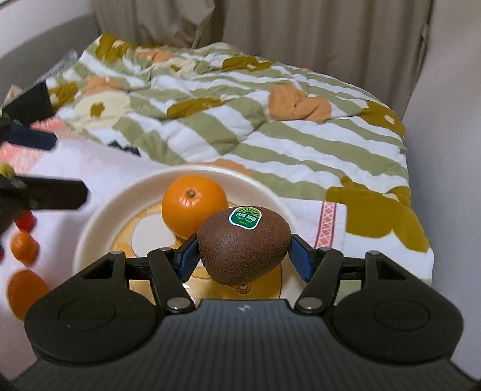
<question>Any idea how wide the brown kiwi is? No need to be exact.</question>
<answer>55 mm</answer>
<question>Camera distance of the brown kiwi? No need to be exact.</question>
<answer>114 mm</answer>
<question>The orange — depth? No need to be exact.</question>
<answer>175 mm</answer>
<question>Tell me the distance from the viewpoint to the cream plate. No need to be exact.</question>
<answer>184 mm</answer>
